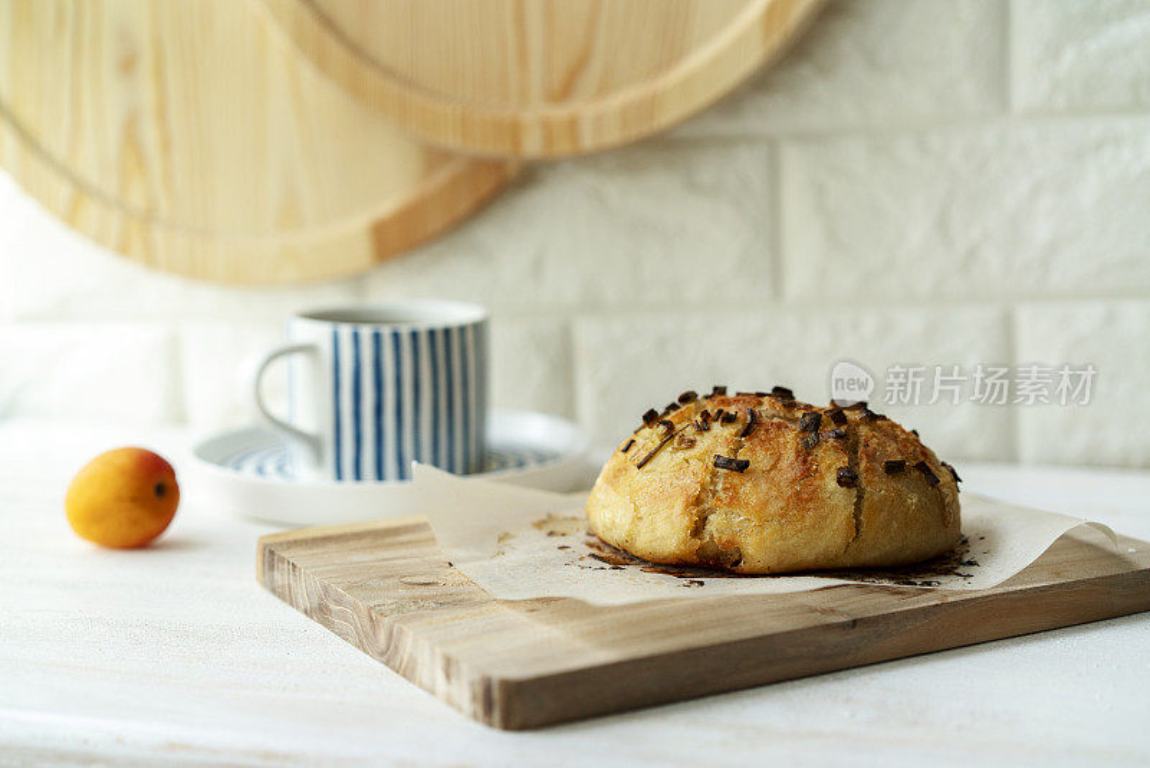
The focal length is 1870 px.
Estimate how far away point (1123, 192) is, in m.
0.831
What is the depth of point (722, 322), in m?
0.883
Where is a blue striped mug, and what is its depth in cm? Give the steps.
Location: (384, 389)
Endpoints: (258, 406), (485, 374)
Apparent span = √((485 − 258)² + (406 − 374)²) = 229 px
Physical span ≈ 9.4 cm
Depth = focal length × physical span / apparent span = 1870 × 9.4 / 229 = 76.8 cm
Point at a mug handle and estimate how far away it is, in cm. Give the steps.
Location: (268, 412)
Endpoints: (272, 350), (314, 462)
Apparent span = √((314 − 272)² + (462 − 350)²) = 120 px
Physical span ≈ 4.9 cm
Depth = focal length × physical span / apparent span = 1870 × 4.9 / 120 = 76.4 cm
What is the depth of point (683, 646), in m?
0.571
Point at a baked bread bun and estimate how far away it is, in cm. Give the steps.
Location: (774, 488)
Endpoints: (595, 482), (958, 494)
Apparent span = √((958 − 595)² + (494 − 482)²) = 363 px
Physical span ≈ 12.4 cm
Depth = focal length × physical span / apparent span = 1870 × 12.4 / 363 = 63.9 cm
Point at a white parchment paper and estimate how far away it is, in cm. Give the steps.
Location: (603, 574)
Endpoints: (436, 534), (1114, 545)
Apparent span = √((1114 − 436)² + (545 − 534)²) = 678 px
Physical span ≈ 23.8 cm
Depth = focal length × physical span / apparent span = 1870 × 23.8 / 678 = 65.6 cm
